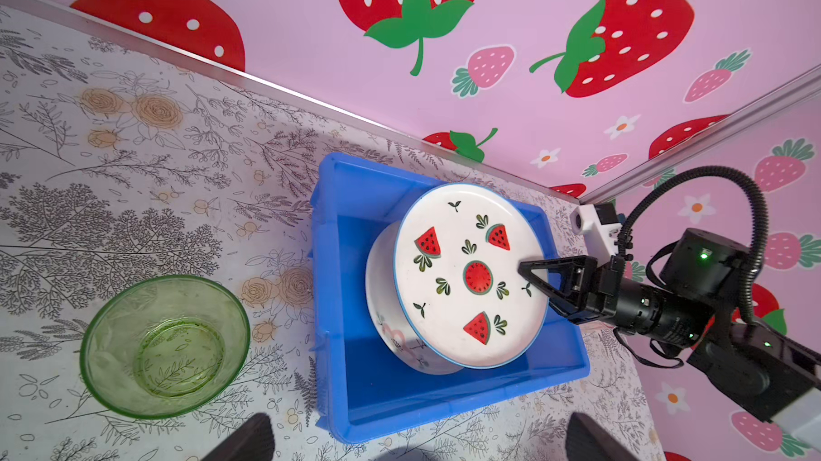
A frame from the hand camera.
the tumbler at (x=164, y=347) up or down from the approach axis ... Down
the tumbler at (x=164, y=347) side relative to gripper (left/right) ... Left
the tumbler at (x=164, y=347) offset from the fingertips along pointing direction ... 14.2 cm
